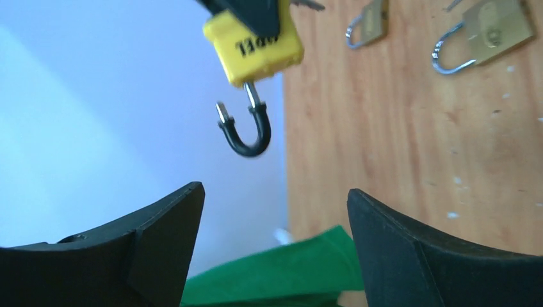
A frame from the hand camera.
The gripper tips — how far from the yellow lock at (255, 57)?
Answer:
7.1 centimeters
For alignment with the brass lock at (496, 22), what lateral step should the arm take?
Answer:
22.5 centimeters right
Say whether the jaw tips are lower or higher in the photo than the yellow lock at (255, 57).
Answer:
lower
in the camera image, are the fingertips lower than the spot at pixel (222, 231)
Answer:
no
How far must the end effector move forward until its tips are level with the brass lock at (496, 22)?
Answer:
21.2 centimeters
